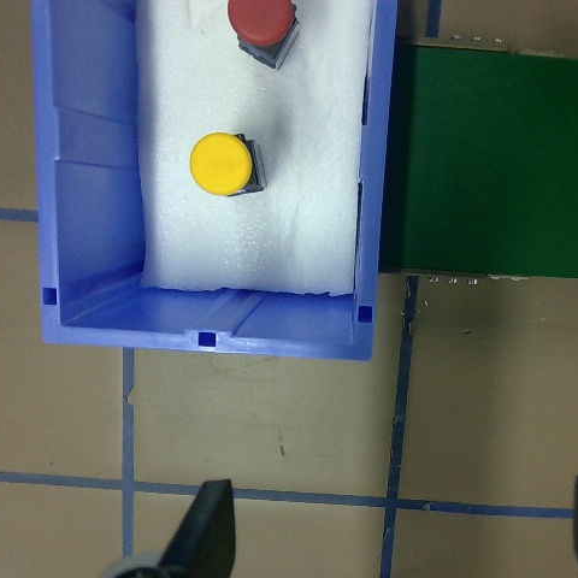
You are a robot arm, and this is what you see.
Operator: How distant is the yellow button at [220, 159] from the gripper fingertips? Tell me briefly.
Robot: That's about 9.9 inches.
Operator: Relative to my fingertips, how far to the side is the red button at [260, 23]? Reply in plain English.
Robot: 2.8 inches left to line up with the red button at [260, 23].
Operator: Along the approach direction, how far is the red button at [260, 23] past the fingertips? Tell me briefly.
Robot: Estimated 7.7 inches.
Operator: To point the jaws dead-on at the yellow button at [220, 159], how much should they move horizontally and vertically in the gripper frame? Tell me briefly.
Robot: Go 3.8 inches left and 4.6 inches up.
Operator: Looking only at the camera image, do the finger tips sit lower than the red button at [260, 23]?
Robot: Yes.
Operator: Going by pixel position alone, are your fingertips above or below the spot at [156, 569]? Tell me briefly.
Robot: The fingertips appear above the spot at [156, 569] in the image.
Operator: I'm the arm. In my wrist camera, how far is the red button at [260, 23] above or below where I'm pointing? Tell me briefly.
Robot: That's 7.7 inches up, gripper frame.
